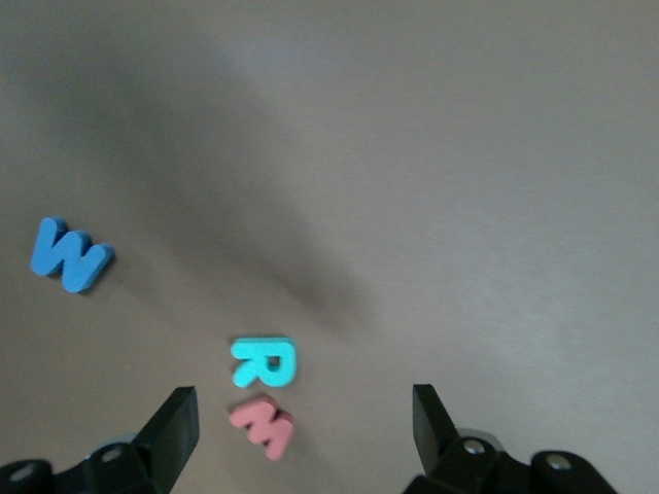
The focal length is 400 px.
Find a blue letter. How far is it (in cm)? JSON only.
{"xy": [63, 252], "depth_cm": 21.5}
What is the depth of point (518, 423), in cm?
22.4
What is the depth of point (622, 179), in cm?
20.8
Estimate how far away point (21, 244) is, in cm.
22.3
